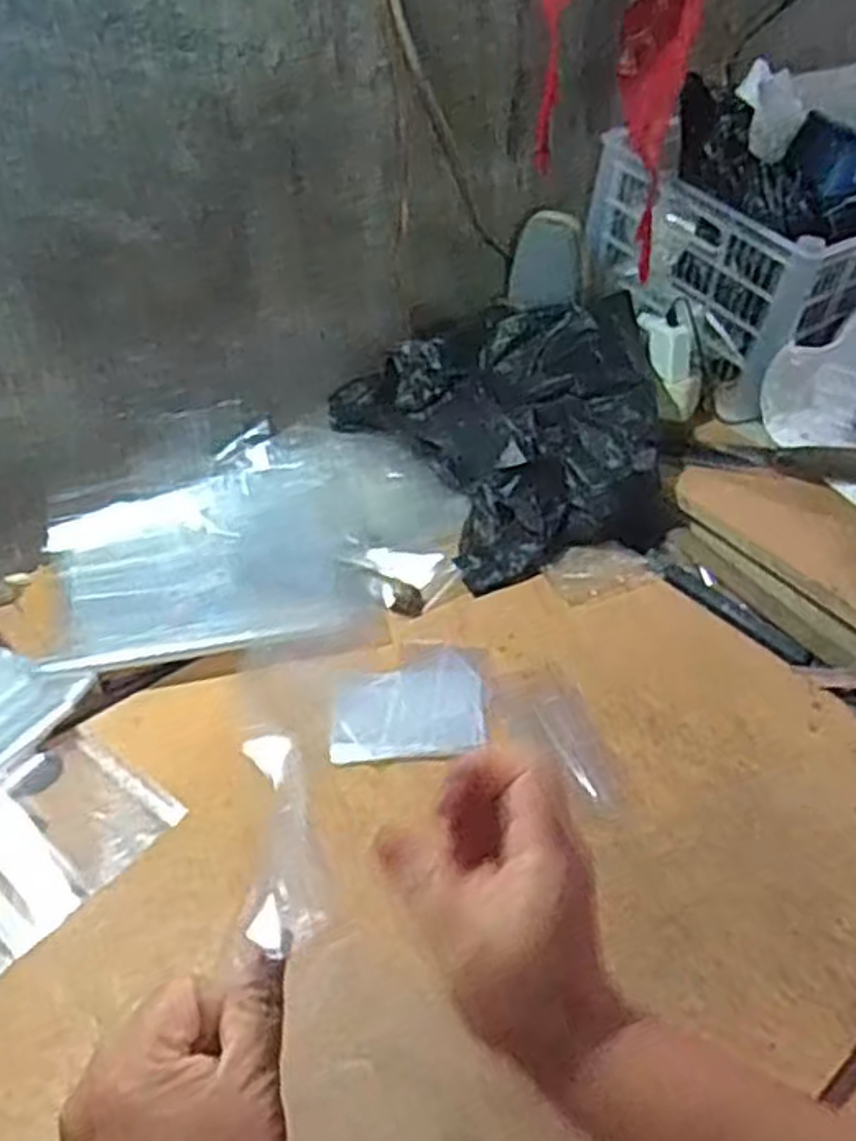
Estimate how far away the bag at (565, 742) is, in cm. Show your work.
Endpoints: (491, 683), (621, 798)
Actual span ≈ 12.9 cm
Span in the image = √((621 - 491)² + (798 - 683)²) = 174 px
Focal length ≈ 960 px
Distance from the camera = focal length × actual span / span in the image = 960 × 12.9 / 174 = 71.2 cm
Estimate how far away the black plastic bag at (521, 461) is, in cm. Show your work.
Endpoints: (335, 428), (644, 343)
Actual span ≈ 31.4 cm
Span in the image = √((644 - 335)² + (428 - 343)²) = 320 px
Distance from the camera = focal length × actual span / span in the image = 960 × 31.4 / 320 = 94.2 cm
